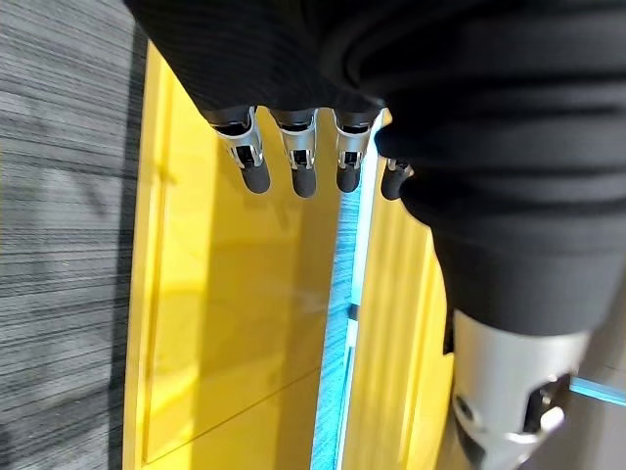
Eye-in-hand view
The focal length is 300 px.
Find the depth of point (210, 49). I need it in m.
0.070m
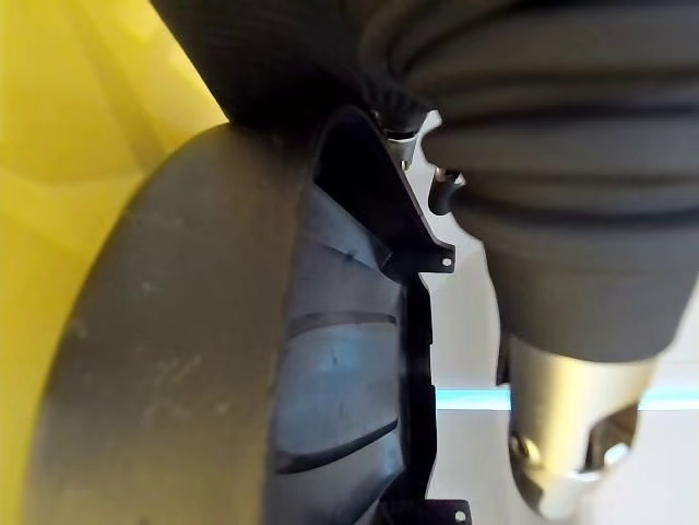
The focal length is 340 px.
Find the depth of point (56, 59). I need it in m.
0.104m
